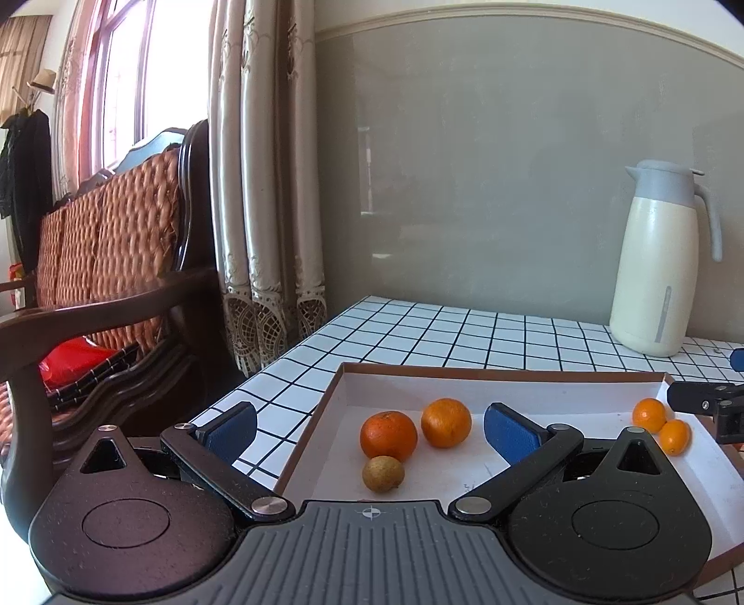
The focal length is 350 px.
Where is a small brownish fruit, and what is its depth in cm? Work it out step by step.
Location: (382, 473)
Opposite edges: (362, 481), (404, 467)
Size in pixels = sqrt((404 - 362)^2 + (481 - 467)^2) = 44 px
True size ≈ 2.9 cm
Distance from the camera = focal length * true size / size in pixels = 350 * 2.9 / 44 = 23.1 cm
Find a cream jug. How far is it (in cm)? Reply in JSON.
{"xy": [660, 261], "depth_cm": 33.5}
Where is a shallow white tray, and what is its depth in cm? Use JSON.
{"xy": [512, 375], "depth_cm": 28.4}
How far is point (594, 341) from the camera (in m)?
0.436
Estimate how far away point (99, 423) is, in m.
0.460
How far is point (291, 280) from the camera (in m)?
0.626
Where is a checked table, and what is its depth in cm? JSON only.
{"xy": [419, 331], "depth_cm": 49.4}
